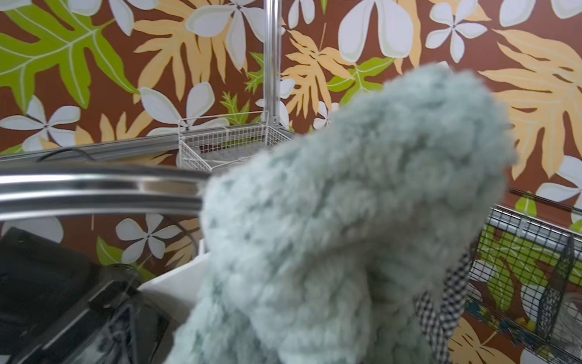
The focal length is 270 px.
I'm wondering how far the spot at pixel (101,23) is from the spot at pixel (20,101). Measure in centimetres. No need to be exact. 18
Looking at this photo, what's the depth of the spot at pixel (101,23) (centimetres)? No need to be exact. 52
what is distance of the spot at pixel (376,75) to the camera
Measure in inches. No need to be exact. 22
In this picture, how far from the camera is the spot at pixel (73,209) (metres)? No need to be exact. 0.07
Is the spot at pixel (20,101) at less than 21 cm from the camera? nope
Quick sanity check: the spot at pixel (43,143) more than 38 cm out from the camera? yep
